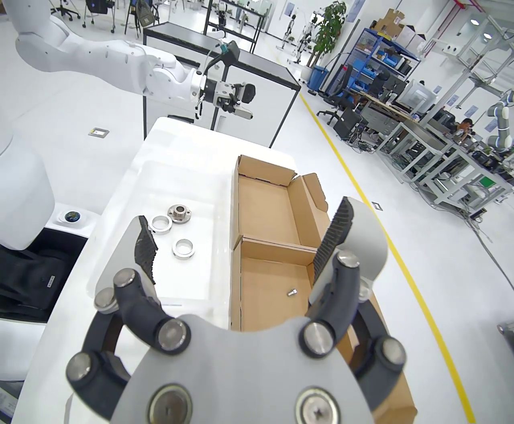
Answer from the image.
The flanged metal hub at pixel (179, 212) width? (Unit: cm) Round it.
5

